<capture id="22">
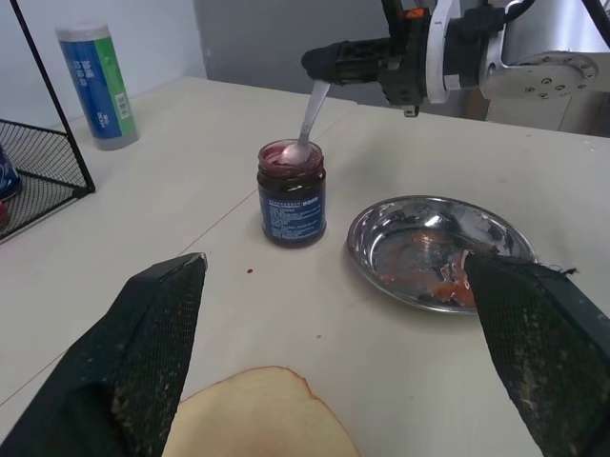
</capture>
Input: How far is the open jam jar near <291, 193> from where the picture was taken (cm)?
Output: About 29 cm.
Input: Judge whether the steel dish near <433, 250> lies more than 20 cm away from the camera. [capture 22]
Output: Yes.
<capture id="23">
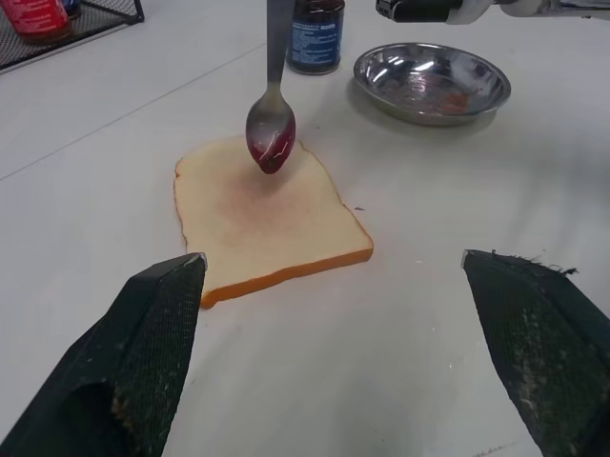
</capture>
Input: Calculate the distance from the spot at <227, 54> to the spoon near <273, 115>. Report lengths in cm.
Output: About 22 cm.
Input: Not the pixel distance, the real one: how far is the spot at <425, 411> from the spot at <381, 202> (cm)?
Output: About 13 cm.
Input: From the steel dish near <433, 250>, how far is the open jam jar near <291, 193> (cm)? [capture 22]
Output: About 13 cm.
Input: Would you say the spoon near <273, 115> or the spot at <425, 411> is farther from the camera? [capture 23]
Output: The spoon near <273, 115>.
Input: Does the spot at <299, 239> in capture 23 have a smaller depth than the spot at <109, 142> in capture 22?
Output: Yes.
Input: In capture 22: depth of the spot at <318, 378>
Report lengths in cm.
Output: About 22 cm.
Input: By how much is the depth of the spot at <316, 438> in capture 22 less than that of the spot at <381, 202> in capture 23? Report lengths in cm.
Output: 7 cm.
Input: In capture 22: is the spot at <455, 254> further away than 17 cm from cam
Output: Yes.
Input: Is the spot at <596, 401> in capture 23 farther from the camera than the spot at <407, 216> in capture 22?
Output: No.
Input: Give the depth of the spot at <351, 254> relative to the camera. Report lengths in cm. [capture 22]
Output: About 29 cm.
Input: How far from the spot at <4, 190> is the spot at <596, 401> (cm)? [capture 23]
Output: About 33 cm.
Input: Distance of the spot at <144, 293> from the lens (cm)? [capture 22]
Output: About 7 cm.
